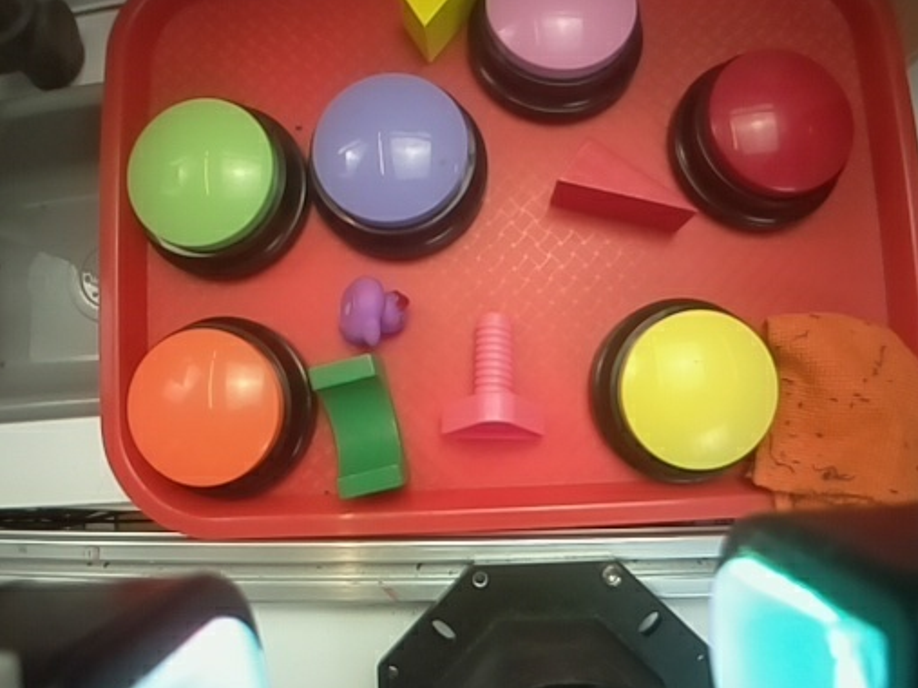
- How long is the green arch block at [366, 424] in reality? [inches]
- It measures roughly 2.4 inches.
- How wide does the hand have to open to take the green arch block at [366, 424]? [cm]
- Close to 3.1 centimetres.
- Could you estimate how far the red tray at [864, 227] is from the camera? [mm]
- I'd say 306 millimetres.
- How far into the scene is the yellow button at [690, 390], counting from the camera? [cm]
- Depth: 26.0 centimetres.
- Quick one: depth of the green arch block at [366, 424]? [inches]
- It's about 10.9 inches away.
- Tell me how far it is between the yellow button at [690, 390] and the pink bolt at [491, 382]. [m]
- I get 0.088 metres.
